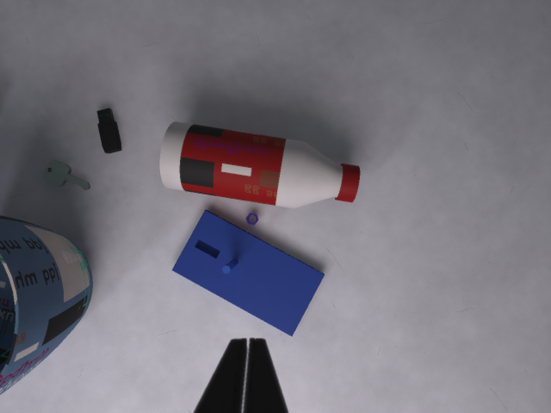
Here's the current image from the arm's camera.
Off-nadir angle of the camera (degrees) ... 3
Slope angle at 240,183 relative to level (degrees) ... 38
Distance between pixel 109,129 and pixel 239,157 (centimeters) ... 13.4
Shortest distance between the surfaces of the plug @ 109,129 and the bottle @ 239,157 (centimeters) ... 5.6
